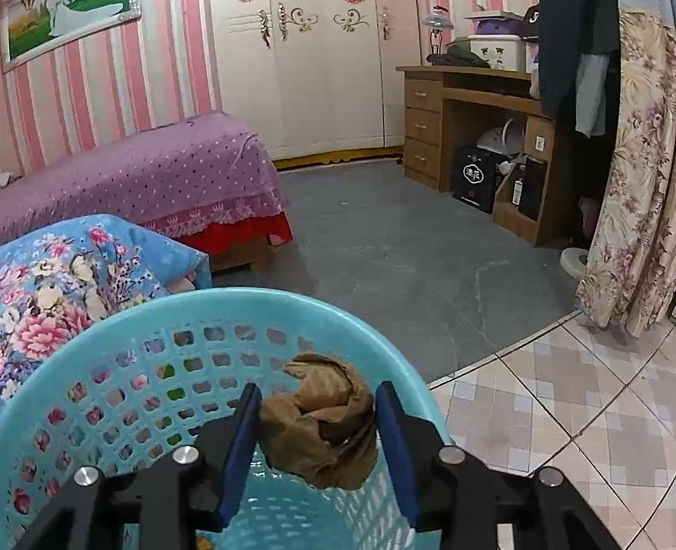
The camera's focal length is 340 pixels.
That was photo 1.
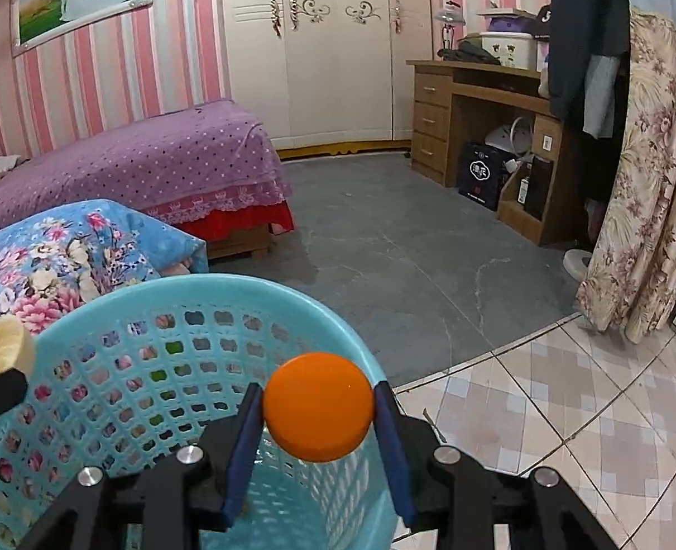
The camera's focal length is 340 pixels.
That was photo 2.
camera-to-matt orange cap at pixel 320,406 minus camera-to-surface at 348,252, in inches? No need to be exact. -45 inches.
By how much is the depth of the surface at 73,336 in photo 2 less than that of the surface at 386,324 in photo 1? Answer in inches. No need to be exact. 30 inches.
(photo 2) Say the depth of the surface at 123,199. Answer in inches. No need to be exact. 35 inches.
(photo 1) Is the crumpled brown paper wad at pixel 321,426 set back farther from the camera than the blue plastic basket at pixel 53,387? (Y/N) N.
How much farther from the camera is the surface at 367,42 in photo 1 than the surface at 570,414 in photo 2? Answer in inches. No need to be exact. 59 inches.
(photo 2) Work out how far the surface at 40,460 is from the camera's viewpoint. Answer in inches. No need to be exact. 6 inches.
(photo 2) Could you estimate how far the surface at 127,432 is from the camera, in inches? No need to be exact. 9 inches.
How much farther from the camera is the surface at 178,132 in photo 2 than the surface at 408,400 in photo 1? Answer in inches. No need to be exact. 32 inches.
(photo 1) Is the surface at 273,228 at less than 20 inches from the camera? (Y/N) N.
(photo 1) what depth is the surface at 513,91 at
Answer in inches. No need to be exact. 50 inches.
